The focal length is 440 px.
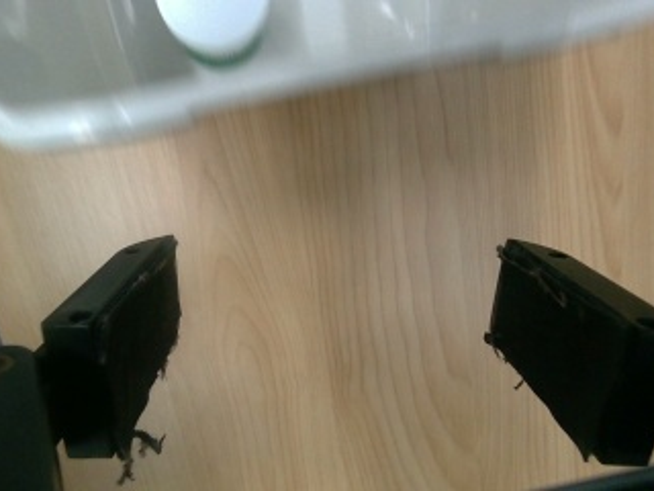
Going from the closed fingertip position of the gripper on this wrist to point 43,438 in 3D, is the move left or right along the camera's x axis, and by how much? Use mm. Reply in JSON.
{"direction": "left", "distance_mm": 33}

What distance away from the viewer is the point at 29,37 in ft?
0.627

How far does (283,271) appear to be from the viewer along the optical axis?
0.237 metres

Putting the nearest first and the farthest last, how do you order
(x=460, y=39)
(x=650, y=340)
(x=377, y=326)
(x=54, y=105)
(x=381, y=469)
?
(x=650, y=340) < (x=54, y=105) < (x=460, y=39) < (x=377, y=326) < (x=381, y=469)

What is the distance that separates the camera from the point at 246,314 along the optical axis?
23.9cm

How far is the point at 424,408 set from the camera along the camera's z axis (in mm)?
273

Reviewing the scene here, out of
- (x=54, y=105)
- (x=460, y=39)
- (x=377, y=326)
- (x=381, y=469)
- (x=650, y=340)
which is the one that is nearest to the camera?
(x=650, y=340)

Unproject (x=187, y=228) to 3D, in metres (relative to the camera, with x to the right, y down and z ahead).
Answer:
(-0.072, -0.009, 0.223)

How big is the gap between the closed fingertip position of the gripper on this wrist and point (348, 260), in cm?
13.0

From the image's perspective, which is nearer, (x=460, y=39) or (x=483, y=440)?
(x=460, y=39)

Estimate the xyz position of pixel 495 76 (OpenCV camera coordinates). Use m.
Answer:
(0.085, -0.085, 0.231)

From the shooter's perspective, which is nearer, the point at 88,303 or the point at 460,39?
the point at 88,303

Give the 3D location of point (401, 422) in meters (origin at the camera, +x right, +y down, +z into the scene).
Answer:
(0.045, 0.107, 0.273)

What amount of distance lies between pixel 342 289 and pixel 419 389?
3.19 inches

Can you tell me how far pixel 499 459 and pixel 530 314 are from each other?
24.3cm

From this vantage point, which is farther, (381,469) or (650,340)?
(381,469)

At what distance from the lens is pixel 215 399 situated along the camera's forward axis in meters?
0.248

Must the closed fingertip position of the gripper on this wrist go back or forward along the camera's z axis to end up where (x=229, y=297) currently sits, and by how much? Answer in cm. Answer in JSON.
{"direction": "forward", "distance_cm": 12.3}

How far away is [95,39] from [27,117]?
0.049 metres

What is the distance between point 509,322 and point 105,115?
0.196 metres

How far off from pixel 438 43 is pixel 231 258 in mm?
149

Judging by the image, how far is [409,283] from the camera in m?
0.251

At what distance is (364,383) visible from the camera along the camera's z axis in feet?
0.859

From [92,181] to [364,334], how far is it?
165 mm

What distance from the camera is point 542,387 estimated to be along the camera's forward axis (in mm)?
89

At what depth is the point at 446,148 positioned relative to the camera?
0.236 meters

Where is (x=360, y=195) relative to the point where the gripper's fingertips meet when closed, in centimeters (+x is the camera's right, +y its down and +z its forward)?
(1.8, -3.5, 12.2)
